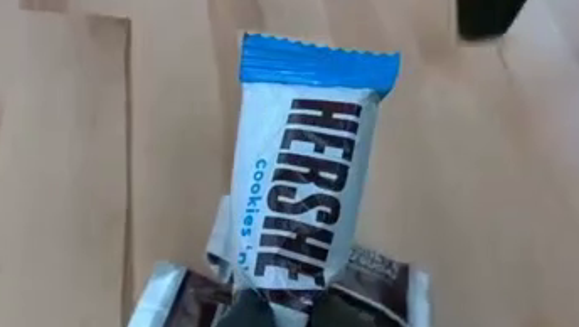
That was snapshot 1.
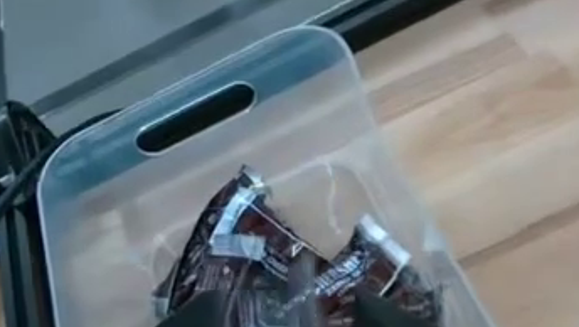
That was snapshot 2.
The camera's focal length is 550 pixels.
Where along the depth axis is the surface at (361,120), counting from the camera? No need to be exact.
298 millimetres
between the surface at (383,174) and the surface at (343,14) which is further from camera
the surface at (343,14)
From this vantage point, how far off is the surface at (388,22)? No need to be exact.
319 millimetres
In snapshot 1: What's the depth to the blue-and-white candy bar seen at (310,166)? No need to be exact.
106 millimetres
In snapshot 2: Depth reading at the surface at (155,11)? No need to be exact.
1781 millimetres
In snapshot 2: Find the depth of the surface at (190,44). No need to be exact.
1657 millimetres
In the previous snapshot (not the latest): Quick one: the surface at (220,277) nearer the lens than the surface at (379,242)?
yes
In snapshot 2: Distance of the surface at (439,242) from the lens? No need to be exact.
251 millimetres
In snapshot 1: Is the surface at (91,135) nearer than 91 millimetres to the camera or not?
no
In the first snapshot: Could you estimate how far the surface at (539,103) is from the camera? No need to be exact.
267 millimetres
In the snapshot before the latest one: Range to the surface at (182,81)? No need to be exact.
212 millimetres
